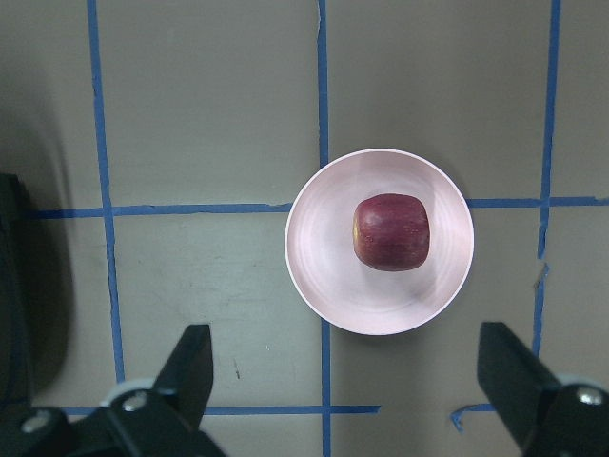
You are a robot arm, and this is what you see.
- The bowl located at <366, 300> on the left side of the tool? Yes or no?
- no
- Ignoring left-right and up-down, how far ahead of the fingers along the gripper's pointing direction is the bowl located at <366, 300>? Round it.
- around 32 cm
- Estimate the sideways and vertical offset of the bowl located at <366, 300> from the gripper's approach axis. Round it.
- right: 4 cm, then down: 11 cm
